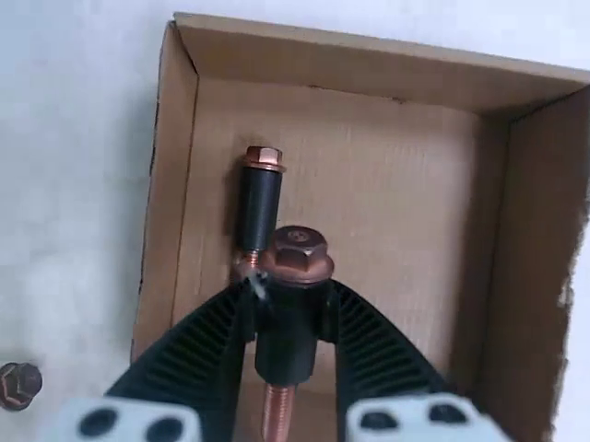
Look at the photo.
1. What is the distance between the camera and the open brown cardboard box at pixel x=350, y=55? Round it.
0.15 metres
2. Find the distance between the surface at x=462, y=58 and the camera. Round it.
0.14 metres
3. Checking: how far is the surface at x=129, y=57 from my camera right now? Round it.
0.18 metres
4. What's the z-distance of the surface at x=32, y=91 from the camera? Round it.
0.18 metres
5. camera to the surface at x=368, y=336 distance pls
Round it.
0.10 metres
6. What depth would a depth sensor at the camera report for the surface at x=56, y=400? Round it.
0.19 metres
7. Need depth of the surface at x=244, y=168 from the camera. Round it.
0.17 metres
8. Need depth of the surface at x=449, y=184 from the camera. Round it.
0.19 metres
